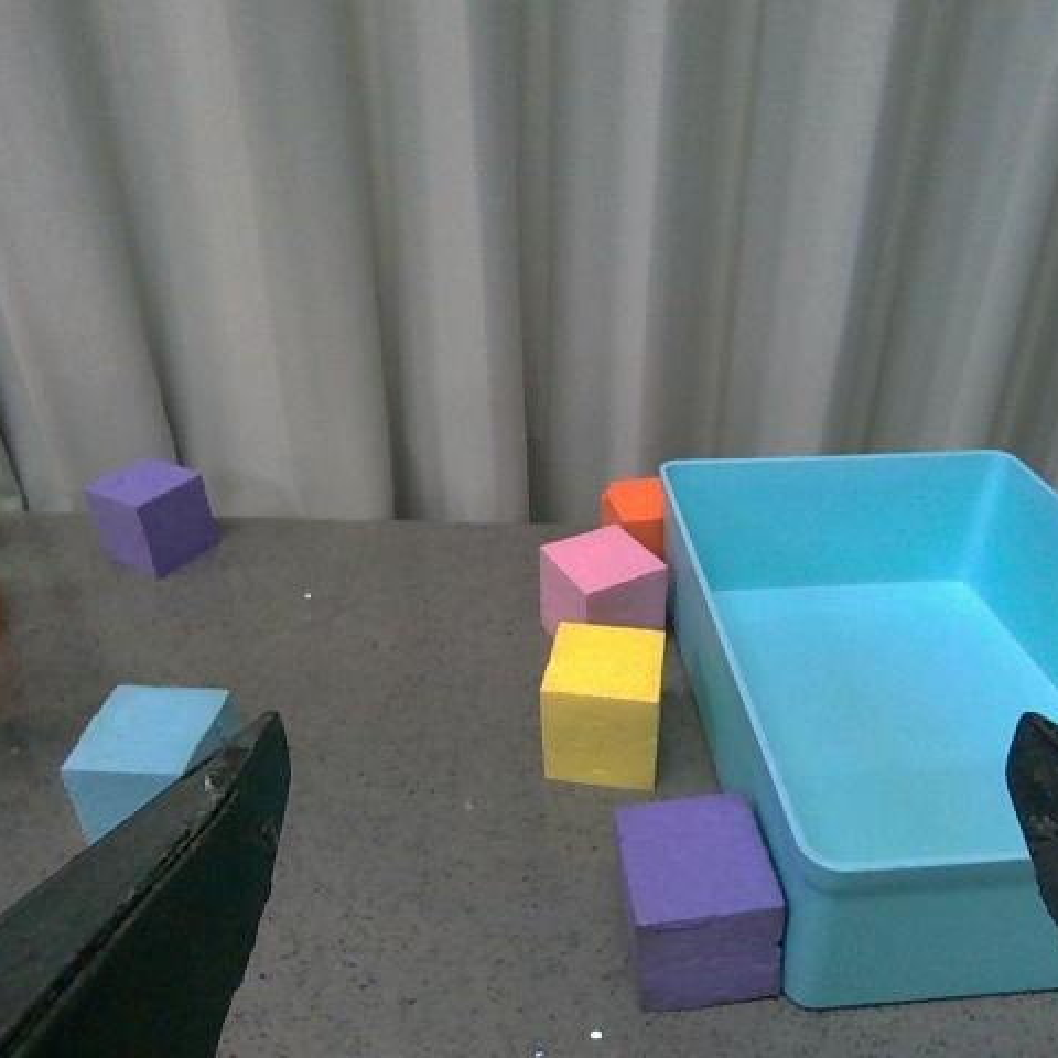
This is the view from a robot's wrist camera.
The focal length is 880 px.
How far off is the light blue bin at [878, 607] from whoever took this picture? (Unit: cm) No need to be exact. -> 61 cm
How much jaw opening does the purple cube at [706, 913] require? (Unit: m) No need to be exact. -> 0.06 m
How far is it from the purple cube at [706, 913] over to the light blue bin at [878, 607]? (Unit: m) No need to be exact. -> 0.33 m
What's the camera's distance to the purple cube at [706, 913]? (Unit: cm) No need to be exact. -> 33 cm
